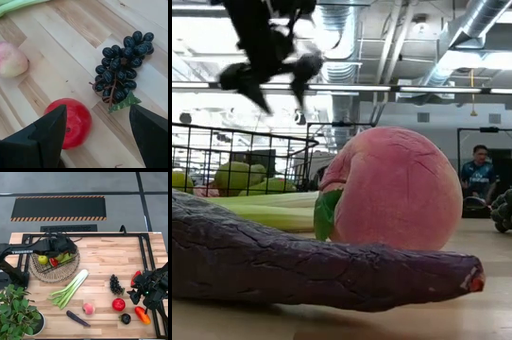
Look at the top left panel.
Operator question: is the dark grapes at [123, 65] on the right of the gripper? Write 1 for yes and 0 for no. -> 1
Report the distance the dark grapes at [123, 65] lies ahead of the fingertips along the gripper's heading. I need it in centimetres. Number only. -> 14.9
